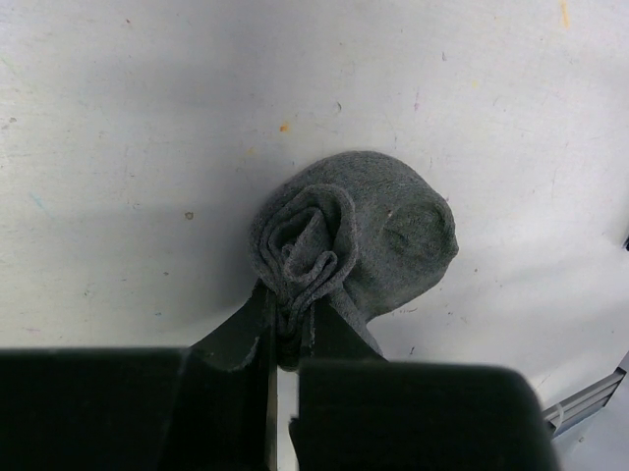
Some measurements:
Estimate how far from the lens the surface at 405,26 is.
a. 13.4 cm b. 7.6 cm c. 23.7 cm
a
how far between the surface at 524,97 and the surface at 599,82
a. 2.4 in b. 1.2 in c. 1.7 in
a
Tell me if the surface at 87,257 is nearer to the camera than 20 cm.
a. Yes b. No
a
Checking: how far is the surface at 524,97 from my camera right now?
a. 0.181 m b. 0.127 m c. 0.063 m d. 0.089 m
a
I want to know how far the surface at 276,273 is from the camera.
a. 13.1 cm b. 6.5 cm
a
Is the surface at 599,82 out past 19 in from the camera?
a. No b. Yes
a
